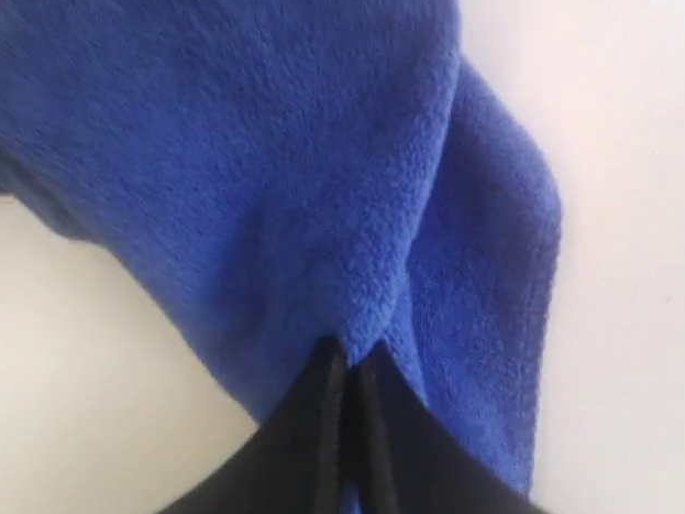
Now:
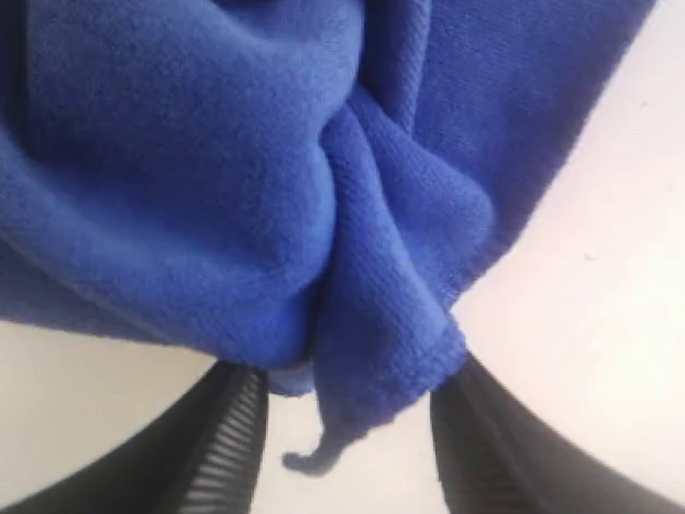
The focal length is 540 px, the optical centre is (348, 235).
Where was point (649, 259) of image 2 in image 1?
out of view
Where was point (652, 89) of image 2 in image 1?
out of view
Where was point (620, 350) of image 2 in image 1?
out of view
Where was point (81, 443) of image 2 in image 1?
out of view
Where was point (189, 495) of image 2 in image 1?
on the gripper
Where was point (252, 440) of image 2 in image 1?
on the gripper
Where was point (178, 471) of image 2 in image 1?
on the gripper
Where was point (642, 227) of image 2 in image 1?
out of view
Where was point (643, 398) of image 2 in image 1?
out of view
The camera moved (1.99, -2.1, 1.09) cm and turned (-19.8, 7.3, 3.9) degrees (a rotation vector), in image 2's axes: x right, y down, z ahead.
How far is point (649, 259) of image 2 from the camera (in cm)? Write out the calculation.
In image 1: out of view, so can't triangulate
Estimated depth ≈ 16.5 cm
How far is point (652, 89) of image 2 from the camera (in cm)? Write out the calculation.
In image 1: out of view, so can't triangulate
Estimated depth ≈ 14.5 cm
